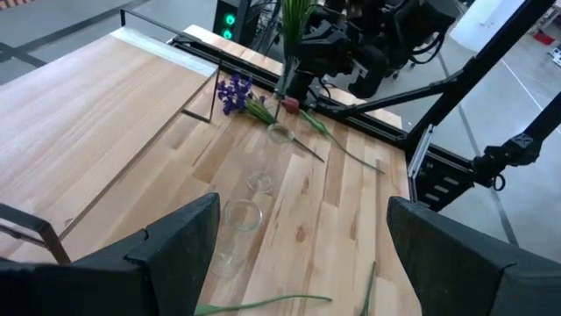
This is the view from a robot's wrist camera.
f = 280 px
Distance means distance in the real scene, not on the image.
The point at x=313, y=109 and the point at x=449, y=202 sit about 20.7 inches from each other.
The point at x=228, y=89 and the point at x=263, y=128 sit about 5.0 inches from each other.
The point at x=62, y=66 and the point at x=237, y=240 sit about 14.9 inches from each other.
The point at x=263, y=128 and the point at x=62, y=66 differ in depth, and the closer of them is the point at x=62, y=66.
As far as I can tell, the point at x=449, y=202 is 35.1 inches from the camera.
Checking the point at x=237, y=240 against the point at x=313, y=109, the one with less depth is the point at x=237, y=240.
